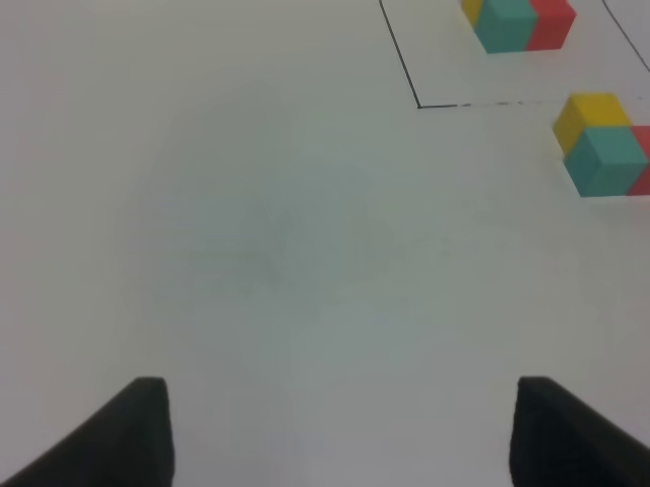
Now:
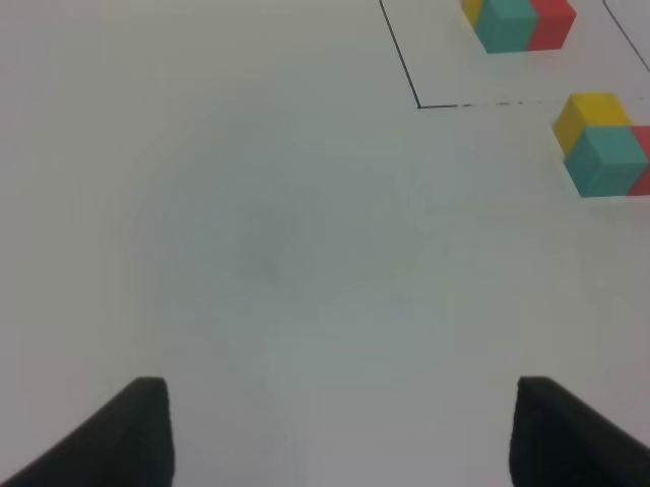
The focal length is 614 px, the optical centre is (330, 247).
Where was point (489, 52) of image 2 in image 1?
[488, 52]
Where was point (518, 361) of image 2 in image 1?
[518, 361]
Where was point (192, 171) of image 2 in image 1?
[191, 171]
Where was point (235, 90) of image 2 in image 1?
[234, 90]
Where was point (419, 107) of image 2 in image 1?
[419, 107]
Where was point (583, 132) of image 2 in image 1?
[583, 132]
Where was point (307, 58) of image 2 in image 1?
[306, 58]
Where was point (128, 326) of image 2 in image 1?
[127, 326]
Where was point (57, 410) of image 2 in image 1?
[55, 410]
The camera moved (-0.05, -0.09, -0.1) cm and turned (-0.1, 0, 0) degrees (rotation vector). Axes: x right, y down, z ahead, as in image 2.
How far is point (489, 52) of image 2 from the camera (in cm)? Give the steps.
Match in image 1: (488, 52)
Lens distortion: small
With the camera's turn undone = (488, 52) rotated by (0.1, 0, 0) degrees = (488, 51)
Disparity in x = 488 - 489 = -1 px, too small to triangulate
Depth ~ 58.7 cm
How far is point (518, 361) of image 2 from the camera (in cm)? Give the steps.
Match in image 1: (518, 361)
Lens distortion: small
With the camera's turn undone = (518, 361) rotated by (0.1, 0, 0) degrees = (518, 360)
Disparity in y = 360 - 361 = -1 px, too small to triangulate
Depth ~ 38.9 cm
